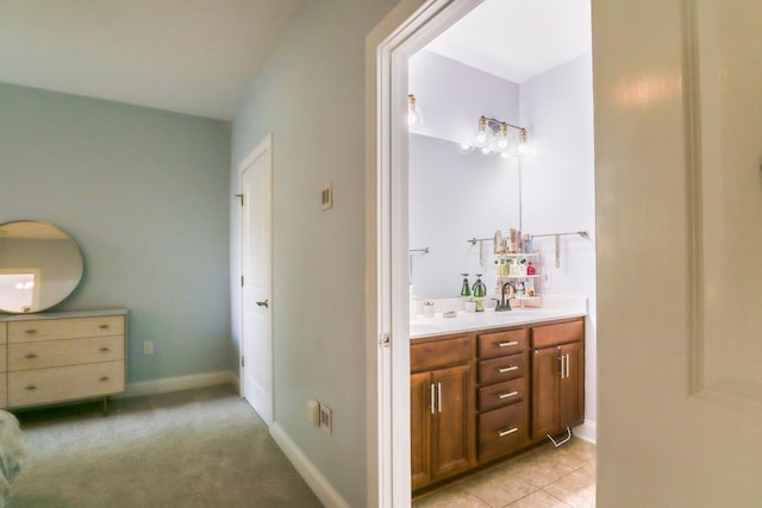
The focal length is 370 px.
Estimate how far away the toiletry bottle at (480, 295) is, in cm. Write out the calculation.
Opposite edges: (479, 274), (479, 312)
Real size ≈ 26.9 cm
Apparent size = 312 − 274 = 38 px
Depth = focal length × real size ÷ apparent size = 370 × 26.9 ÷ 38 = 261.9 cm
